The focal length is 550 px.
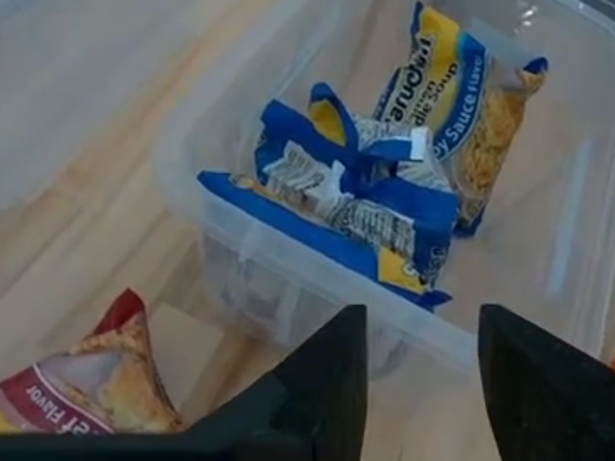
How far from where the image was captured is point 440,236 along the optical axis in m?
0.241

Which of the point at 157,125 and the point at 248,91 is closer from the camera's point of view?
the point at 248,91

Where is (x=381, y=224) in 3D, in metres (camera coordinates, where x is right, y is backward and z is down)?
(0.033, -0.239, -0.003)

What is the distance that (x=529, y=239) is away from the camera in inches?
15.97

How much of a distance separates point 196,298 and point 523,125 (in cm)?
31.8

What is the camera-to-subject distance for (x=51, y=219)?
334 millimetres

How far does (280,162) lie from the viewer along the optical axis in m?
0.257

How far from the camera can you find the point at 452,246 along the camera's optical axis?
0.387 m

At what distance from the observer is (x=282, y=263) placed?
0.195 metres

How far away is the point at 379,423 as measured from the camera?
1.033 feet

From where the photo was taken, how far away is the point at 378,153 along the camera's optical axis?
0.261 meters

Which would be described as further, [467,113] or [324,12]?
[467,113]

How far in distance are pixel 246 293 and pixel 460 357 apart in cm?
12.4

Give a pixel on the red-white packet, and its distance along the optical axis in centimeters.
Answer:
[58, 386], 26.5 centimeters

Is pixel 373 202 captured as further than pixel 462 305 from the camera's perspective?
No

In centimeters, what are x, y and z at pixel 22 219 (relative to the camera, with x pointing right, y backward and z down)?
(-15.9, -33.1, -0.6)

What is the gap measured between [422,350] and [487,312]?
0.331 ft

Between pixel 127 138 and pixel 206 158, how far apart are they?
0.163m
